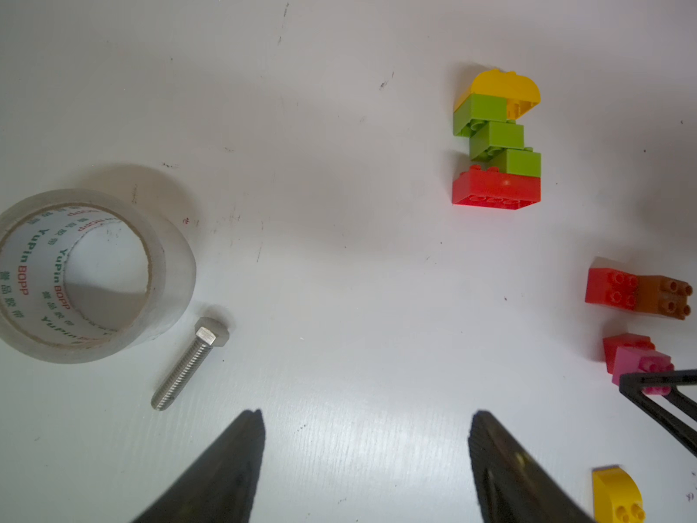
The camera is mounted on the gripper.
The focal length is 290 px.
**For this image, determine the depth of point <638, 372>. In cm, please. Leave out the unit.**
23.5

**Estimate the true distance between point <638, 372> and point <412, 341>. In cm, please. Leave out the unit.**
19.7

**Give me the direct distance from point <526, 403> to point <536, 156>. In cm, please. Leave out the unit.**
20.3

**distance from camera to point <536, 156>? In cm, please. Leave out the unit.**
23.3

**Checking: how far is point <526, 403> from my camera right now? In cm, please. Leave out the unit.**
25.4

